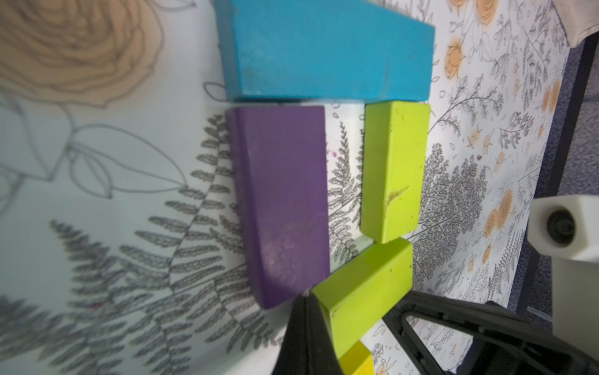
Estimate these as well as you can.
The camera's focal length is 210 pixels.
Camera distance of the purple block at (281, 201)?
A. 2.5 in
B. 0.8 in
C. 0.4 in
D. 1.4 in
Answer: A.
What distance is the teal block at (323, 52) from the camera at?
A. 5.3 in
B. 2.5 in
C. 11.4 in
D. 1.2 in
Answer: B.
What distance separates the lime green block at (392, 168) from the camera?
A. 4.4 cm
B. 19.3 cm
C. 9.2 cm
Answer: C.
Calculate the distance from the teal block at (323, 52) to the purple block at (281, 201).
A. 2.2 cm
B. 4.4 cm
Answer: B.
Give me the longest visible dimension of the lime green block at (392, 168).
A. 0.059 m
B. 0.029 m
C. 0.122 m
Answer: A.
